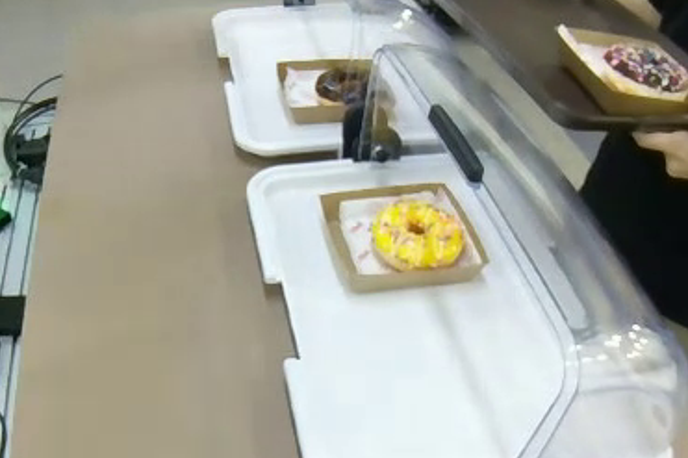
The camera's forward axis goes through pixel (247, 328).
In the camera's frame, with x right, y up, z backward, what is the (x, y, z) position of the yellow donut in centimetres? 17.0, 9.3, -65.0
